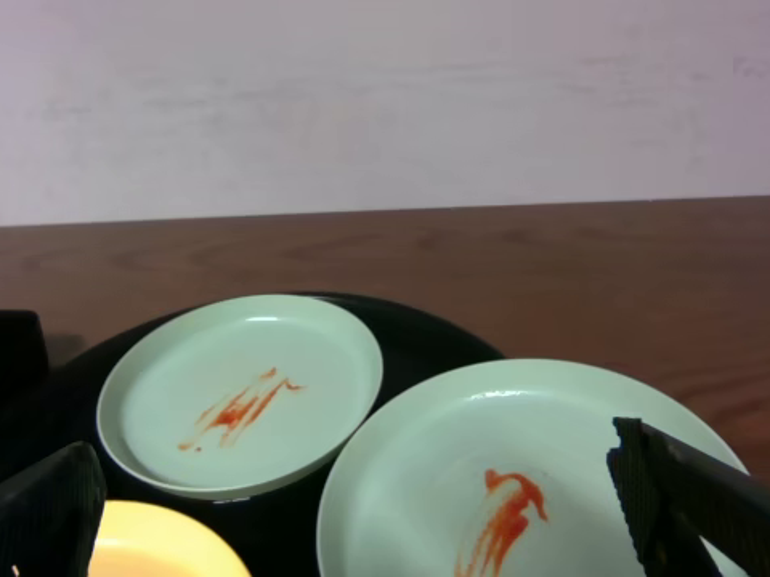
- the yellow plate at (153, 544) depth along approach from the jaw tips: 10.7 cm.
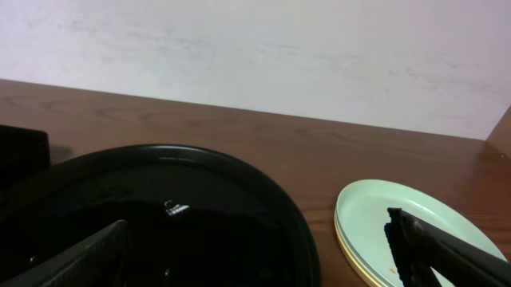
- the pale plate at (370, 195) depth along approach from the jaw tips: 23.8 cm.
